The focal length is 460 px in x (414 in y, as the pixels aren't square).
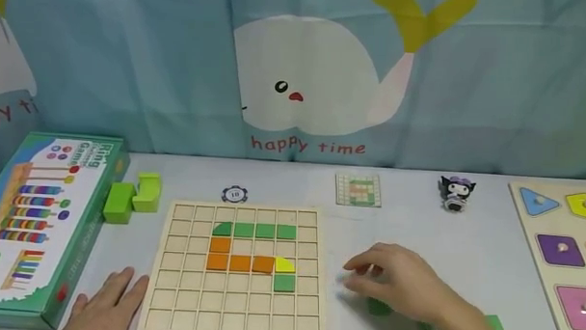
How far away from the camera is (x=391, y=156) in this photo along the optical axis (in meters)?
0.746

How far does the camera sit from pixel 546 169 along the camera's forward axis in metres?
0.773

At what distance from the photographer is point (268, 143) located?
0.715 m

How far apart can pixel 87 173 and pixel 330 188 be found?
0.355 metres

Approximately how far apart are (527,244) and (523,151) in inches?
6.89

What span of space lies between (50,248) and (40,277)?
0.142ft

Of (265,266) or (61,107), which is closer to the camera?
(265,266)

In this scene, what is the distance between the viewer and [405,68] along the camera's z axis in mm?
600

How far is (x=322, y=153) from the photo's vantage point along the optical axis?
72.6 centimetres

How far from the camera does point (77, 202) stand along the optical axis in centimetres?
60.0

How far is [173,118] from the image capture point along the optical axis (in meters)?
0.683

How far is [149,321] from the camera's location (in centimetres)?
52.7

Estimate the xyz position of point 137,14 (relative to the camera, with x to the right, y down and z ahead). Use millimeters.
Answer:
(-183, -196, 554)

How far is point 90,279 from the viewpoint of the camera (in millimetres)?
569

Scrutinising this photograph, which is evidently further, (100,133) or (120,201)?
(100,133)

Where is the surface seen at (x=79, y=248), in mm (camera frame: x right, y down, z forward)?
(-271, 117, 570)

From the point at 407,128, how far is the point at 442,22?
0.190 meters

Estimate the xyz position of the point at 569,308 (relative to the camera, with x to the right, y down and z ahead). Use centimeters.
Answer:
(35.1, 20.2, 57.0)

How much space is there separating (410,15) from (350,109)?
160 mm

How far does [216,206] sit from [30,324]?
0.283 metres
